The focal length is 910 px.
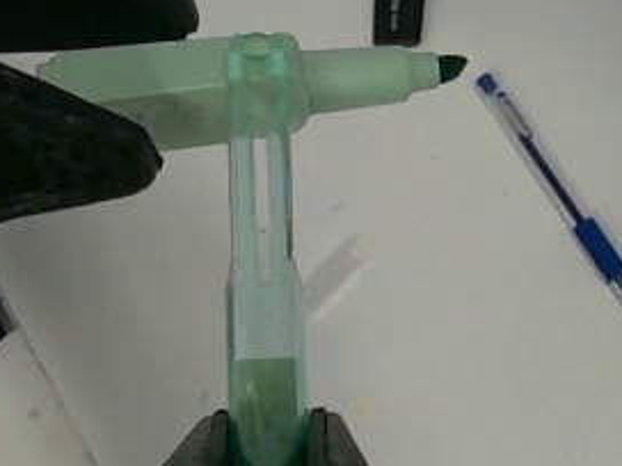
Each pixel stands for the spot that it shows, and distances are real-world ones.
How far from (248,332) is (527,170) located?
287 mm

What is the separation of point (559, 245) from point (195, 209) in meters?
0.189

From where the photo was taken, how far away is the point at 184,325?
47.3 centimetres

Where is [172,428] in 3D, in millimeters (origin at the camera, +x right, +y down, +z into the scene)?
(-72, 103, 467)

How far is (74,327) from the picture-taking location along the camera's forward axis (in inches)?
19.70

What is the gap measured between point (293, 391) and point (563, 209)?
288mm

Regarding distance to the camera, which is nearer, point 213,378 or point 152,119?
point 152,119

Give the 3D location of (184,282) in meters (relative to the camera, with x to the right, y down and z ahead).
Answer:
(-0.067, 0.026, 0.477)

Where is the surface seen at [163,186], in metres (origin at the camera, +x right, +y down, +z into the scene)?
(-0.079, -0.025, 0.491)

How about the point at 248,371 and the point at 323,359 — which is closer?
the point at 248,371

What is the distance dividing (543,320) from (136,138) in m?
0.289

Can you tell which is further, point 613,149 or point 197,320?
point 197,320

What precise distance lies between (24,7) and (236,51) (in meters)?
0.044

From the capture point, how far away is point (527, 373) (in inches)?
15.81

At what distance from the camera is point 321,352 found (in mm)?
441

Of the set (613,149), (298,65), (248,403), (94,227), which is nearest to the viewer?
(248,403)

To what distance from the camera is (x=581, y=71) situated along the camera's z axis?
413mm

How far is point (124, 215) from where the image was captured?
498 millimetres

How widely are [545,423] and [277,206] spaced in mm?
268

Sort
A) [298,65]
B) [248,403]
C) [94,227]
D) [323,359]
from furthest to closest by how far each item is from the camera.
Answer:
[94,227], [323,359], [298,65], [248,403]

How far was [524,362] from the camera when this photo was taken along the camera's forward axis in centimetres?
40.2

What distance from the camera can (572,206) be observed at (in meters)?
0.402

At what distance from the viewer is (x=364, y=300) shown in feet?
1.433
